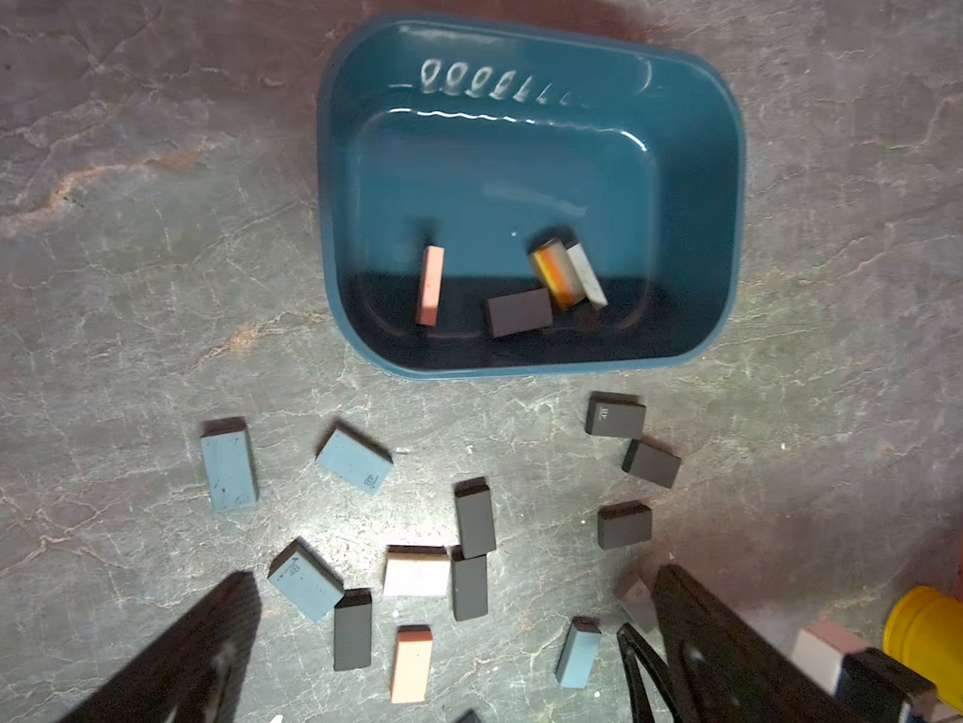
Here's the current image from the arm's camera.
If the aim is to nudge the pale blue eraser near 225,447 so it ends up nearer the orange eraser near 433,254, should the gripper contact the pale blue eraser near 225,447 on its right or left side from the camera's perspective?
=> left
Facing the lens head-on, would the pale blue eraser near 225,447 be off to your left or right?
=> right
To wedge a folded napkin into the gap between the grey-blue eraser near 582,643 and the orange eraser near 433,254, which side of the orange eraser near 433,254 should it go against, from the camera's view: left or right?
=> right
